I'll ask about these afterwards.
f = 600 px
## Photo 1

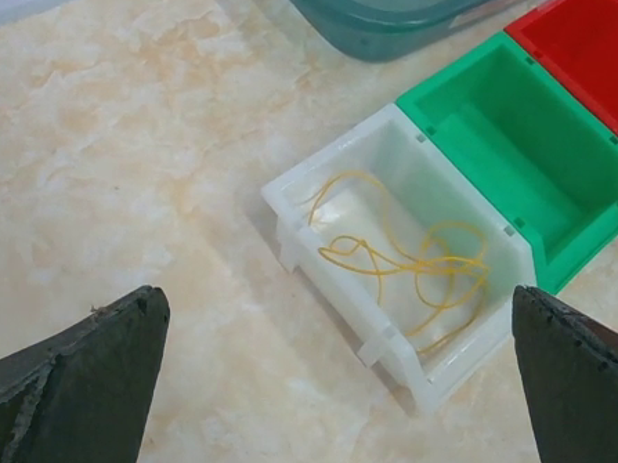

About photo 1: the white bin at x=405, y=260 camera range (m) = 0.462
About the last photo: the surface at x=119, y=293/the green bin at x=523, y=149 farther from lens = green bin at x=523, y=149
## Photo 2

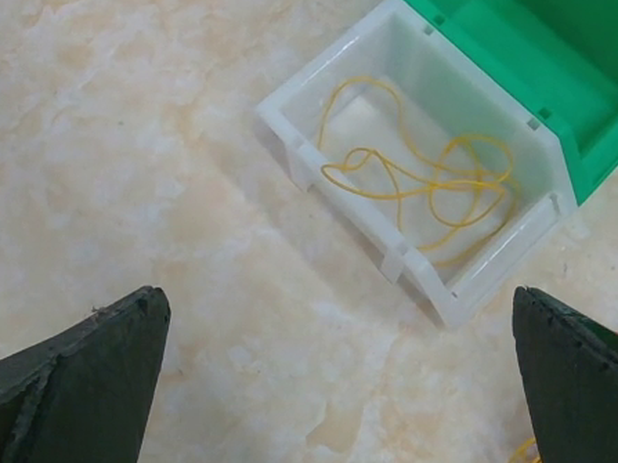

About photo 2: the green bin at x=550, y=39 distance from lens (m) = 0.450
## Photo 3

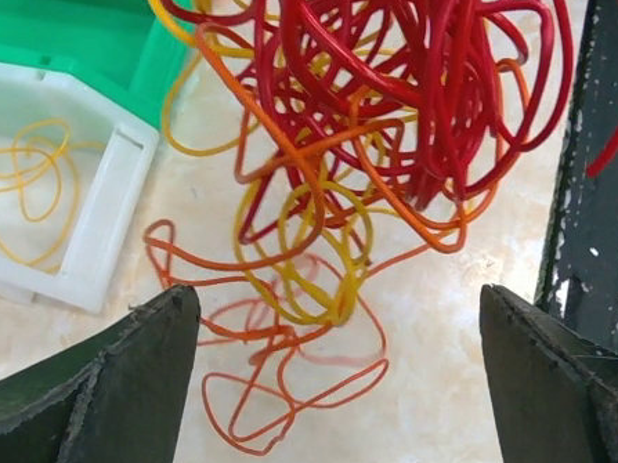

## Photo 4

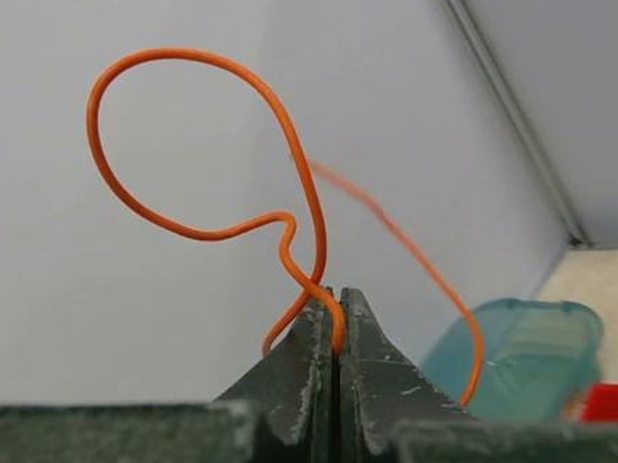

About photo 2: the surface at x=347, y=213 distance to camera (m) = 0.394
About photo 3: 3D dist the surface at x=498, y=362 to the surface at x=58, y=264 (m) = 0.321
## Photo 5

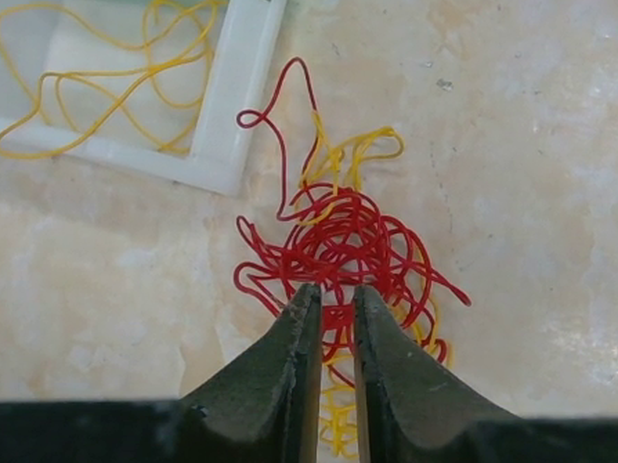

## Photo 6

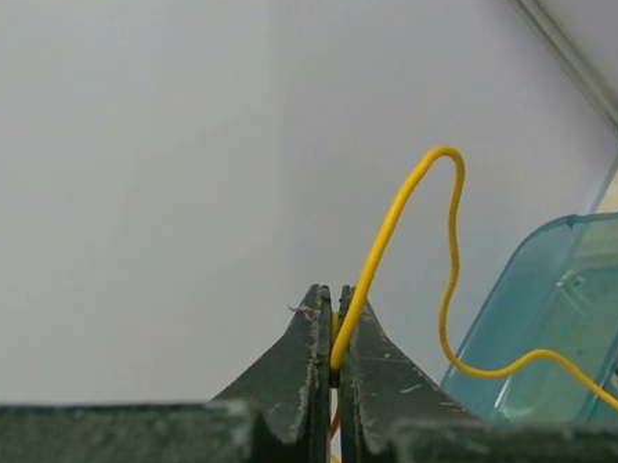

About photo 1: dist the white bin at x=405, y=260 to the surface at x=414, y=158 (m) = 0.084
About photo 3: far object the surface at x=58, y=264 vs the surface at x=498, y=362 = surface at x=58, y=264
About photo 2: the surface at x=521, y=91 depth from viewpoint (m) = 0.358
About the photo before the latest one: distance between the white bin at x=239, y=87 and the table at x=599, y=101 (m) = 0.178
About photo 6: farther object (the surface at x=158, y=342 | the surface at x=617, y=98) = surface at x=617, y=98
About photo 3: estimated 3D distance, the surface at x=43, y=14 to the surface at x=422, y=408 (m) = 0.393
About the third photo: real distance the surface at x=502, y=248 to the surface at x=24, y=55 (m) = 0.311
